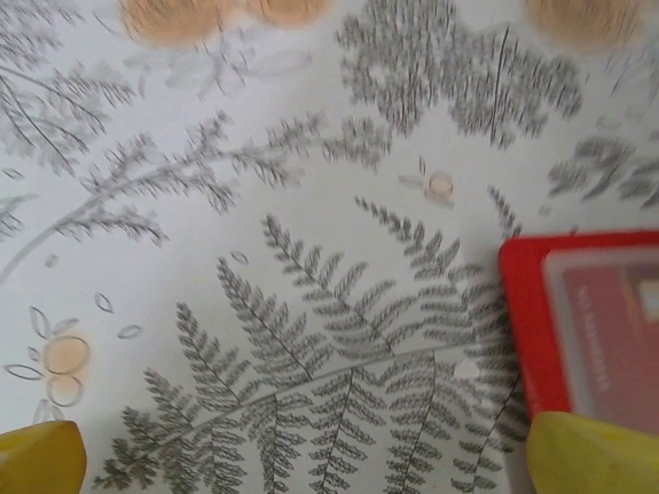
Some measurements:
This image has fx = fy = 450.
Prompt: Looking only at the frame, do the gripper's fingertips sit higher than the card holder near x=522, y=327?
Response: No.

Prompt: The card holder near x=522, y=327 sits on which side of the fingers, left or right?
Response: Right.

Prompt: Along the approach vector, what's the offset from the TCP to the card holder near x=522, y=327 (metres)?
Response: 0.038m.

